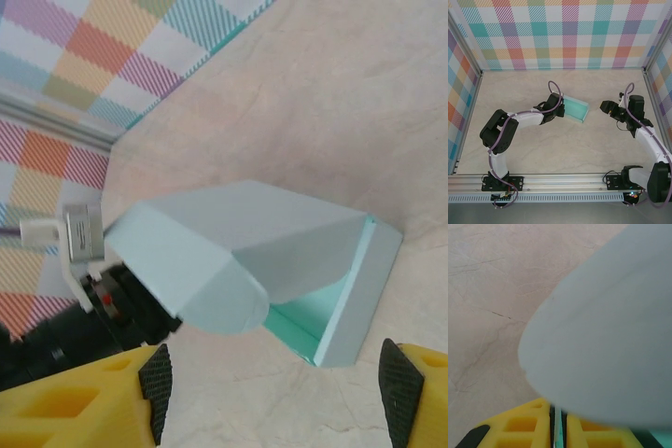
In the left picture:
Where does the box located at column 255, row 247 sit laterally compared with the fingertips? Reply in plain English. -> The arm's lateral step to align the jaws with the box located at column 255, row 247 is 0.9cm left.
What's the camera's distance to the box located at column 255, row 247? Reply in plain English. -> The distance between the lens and the box located at column 255, row 247 is 18.2cm.
